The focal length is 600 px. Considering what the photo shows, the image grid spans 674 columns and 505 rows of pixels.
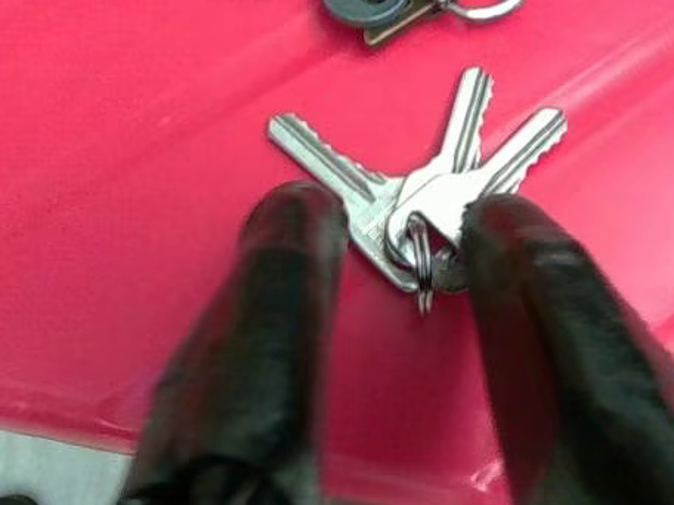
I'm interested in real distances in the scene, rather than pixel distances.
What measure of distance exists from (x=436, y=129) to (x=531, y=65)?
2.6cm

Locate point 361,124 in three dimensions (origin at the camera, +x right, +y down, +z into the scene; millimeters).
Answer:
(5, -26, 120)

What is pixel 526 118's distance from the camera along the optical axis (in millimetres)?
114

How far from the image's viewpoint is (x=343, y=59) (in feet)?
0.417

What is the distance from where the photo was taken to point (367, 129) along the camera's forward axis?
0.392ft

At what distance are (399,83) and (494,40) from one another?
2.4 centimetres

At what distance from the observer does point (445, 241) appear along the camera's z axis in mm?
110

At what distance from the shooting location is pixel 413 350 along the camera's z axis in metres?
0.107

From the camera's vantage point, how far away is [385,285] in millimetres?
112

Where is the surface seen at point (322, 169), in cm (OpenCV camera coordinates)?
(-0.3, -1.7, 12.1)

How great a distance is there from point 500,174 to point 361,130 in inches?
1.16

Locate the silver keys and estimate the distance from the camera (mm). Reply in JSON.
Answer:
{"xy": [417, 200], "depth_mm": 111}

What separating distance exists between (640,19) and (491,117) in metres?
0.046

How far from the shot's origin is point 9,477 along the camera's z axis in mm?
575

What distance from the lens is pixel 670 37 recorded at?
0.408ft
